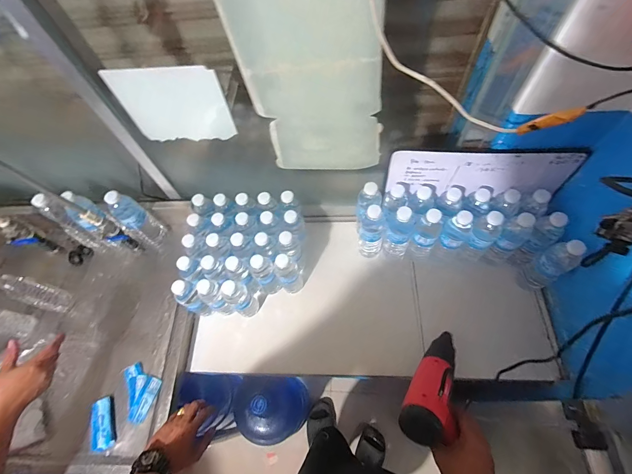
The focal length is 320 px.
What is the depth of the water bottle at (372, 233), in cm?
81.2
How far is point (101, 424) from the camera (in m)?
0.70
